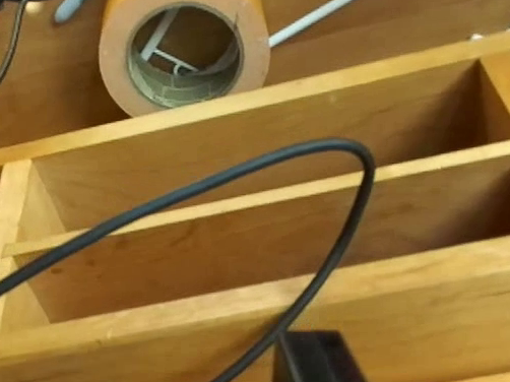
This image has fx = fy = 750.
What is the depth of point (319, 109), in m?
0.42
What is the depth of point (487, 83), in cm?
39.4
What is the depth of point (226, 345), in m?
0.24
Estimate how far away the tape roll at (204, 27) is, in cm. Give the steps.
Physical size ≈ 11.3 cm
Edges: (99, 53), (263, 14)
Apparent size = √((263 - 99)² + (53 - 14)²) = 169 px
Depth = focal length · physical size / apparent size = 750 · 11.3 / 169 = 50.1 cm
